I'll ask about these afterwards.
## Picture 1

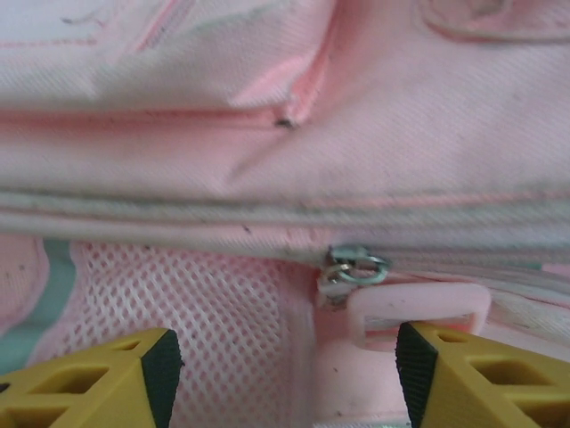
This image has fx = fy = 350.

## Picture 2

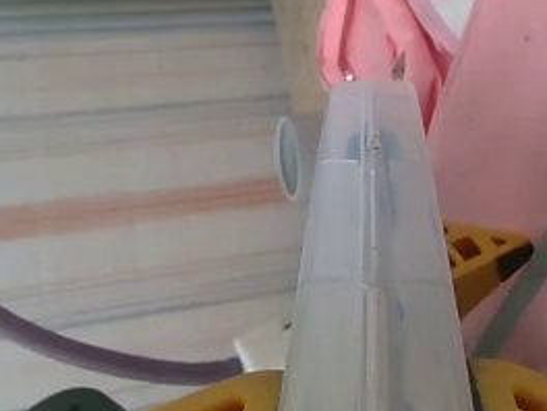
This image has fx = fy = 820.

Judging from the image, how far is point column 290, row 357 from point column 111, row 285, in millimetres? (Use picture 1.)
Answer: ~58 millimetres
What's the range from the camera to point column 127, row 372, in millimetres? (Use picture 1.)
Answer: ~67 millimetres
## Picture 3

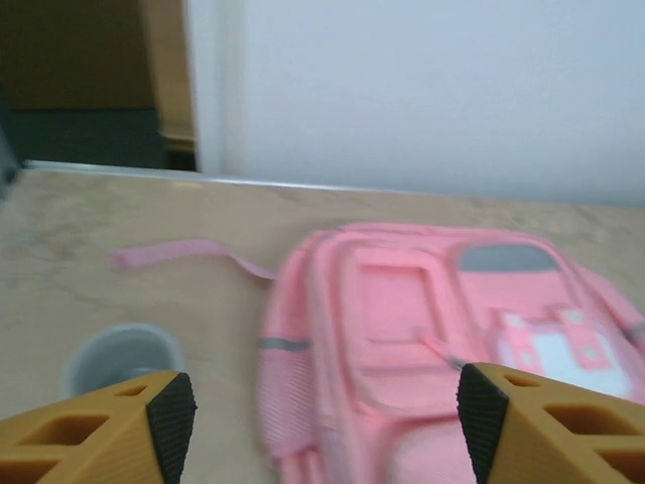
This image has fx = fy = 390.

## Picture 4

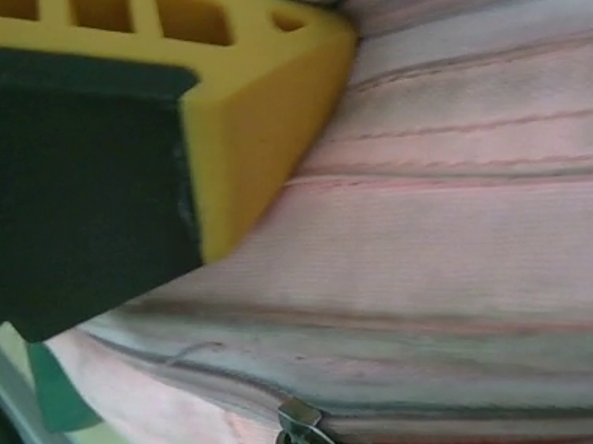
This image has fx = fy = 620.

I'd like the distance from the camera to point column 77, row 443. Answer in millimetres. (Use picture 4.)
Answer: ~365 millimetres
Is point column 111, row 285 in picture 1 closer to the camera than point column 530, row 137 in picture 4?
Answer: No
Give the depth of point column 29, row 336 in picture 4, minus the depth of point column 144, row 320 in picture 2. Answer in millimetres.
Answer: -815 millimetres
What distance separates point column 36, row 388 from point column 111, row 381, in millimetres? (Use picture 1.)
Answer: ~13 millimetres
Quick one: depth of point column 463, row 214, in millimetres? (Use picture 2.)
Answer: ~377 millimetres
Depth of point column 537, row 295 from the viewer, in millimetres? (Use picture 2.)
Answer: ~328 millimetres
